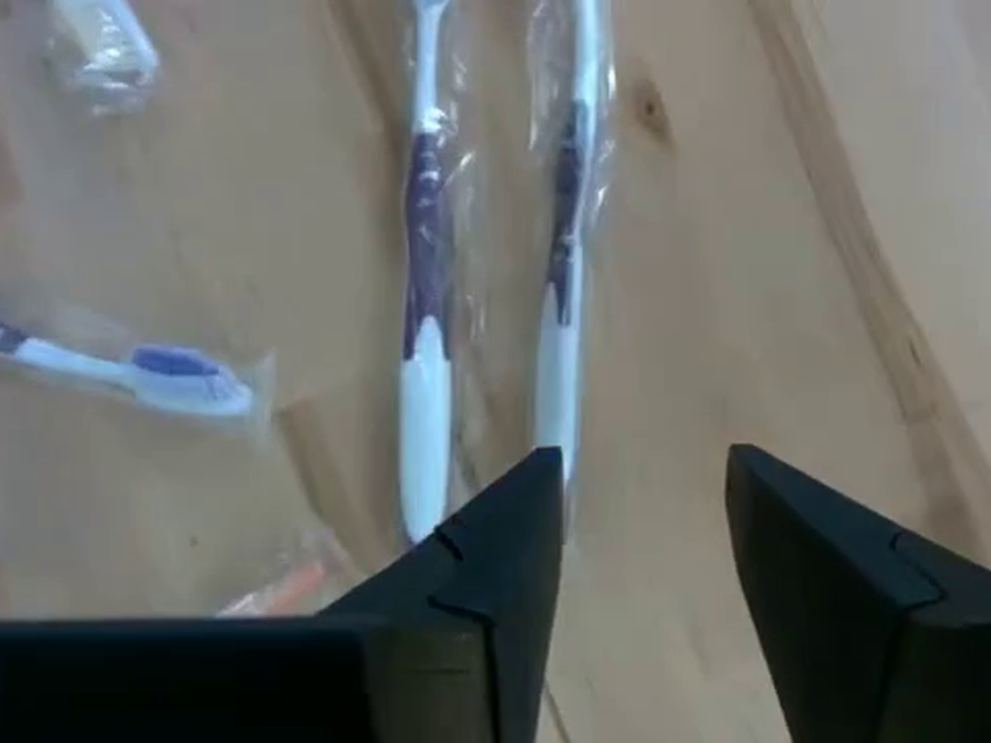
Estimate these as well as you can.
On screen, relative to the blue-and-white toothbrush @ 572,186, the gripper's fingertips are lower.
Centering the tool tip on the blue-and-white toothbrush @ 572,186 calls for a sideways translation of 1.7 centimeters to the left.
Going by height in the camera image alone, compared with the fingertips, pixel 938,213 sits higher.
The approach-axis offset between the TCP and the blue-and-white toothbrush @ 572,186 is 9.4 centimeters.
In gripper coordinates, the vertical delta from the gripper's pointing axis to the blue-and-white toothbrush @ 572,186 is 3.7 centimeters up.
